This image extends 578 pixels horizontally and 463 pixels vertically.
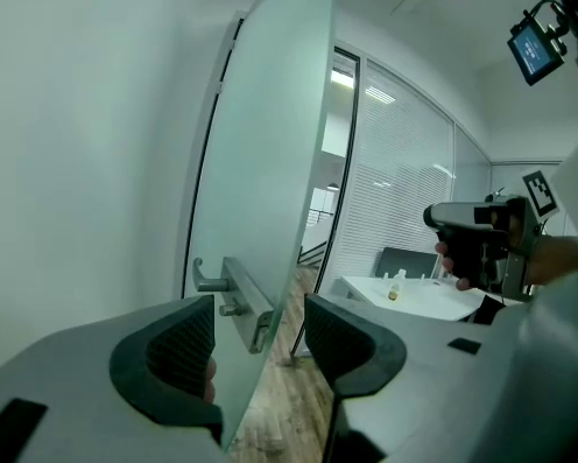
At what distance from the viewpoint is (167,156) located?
728mm

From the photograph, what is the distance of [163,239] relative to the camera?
2.670ft

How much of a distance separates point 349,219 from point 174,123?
3.873 feet

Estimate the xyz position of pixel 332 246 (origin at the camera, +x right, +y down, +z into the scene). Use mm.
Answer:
(278, 98, 1129)

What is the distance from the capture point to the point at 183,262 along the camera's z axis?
0.884 m

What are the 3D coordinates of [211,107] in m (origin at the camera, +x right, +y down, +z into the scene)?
(-0.397, -0.660, 0.742)

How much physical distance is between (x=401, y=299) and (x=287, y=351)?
3.051 feet

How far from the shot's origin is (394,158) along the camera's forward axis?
114.5 centimetres

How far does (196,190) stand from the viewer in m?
0.833

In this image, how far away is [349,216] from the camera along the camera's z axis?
44.34 inches

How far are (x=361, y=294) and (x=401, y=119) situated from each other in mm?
1279

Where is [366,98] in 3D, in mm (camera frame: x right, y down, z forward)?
(571, -894, 998)

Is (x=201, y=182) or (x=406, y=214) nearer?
(x=201, y=182)

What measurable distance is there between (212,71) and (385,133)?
1.192 m

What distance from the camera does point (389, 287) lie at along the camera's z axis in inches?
44.96

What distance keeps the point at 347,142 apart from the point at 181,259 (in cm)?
125.3

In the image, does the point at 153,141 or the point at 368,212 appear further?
the point at 368,212

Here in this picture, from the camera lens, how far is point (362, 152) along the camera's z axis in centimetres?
106.5

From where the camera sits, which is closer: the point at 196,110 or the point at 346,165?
the point at 196,110

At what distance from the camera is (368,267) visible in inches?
49.39

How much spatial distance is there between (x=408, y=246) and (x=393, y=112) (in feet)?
3.395
